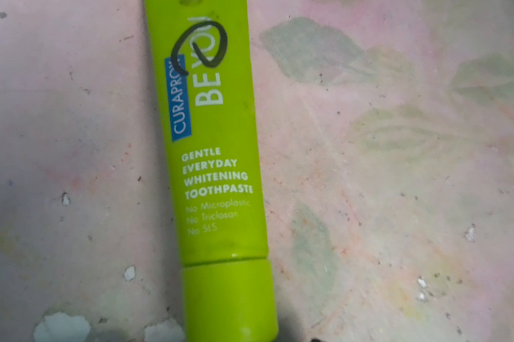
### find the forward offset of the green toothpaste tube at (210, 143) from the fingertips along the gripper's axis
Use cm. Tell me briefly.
Approximately 2.6 cm.

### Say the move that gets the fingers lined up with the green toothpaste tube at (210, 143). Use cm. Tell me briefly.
0.6 cm to the left and 5.6 cm up.

